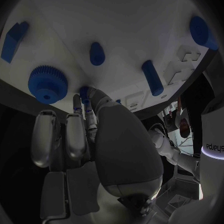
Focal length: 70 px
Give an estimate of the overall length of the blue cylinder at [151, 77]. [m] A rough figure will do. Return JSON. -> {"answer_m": 0.04}
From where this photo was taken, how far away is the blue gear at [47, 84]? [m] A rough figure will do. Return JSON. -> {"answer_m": 0.07}
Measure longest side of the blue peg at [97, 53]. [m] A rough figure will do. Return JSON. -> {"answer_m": 0.02}
